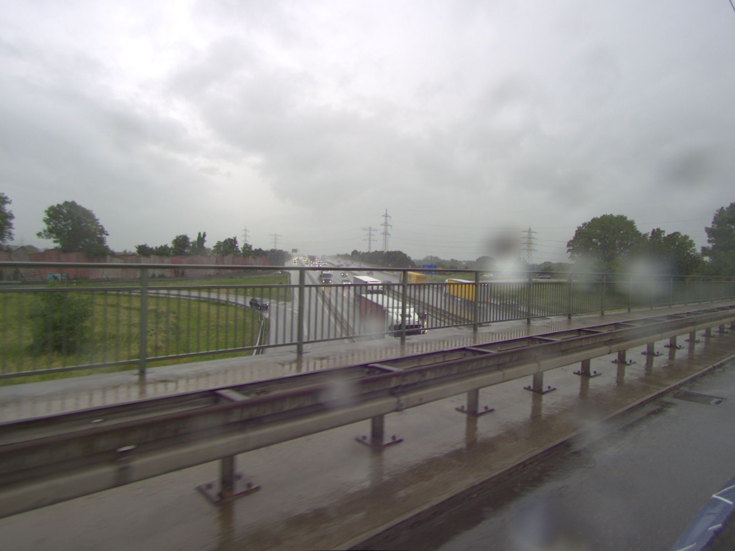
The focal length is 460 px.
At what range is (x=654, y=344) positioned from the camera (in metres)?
8.26

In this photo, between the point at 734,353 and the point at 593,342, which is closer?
the point at 593,342

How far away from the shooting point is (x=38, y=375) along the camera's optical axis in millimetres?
25352

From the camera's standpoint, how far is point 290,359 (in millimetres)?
35947

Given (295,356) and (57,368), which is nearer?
(57,368)

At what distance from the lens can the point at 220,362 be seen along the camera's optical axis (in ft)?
111

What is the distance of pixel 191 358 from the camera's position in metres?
34.7

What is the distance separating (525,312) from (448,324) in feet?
10.2

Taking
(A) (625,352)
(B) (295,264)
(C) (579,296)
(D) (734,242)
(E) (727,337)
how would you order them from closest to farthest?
(B) (295,264) < (A) (625,352) < (E) (727,337) < (C) (579,296) < (D) (734,242)

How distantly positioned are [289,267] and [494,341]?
163 inches

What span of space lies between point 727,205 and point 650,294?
175 ft

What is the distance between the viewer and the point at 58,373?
26.2m

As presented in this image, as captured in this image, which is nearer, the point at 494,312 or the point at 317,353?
the point at 494,312

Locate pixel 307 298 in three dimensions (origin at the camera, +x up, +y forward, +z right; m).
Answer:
(-0.35, 7.32, -0.97)

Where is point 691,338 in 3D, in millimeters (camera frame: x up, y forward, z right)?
(-1298, 9959, 6983)

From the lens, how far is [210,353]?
3689 cm

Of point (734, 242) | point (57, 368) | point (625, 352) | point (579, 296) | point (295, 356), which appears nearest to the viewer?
point (625, 352)

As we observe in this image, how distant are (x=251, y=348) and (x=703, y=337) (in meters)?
34.5

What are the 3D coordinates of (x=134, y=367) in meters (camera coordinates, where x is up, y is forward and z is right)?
(-6.01, 30.89, -15.88)

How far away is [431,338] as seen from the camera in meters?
8.64

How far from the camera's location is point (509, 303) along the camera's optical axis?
1119cm

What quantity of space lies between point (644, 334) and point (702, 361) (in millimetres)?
1352

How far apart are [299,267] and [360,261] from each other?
4.83 feet
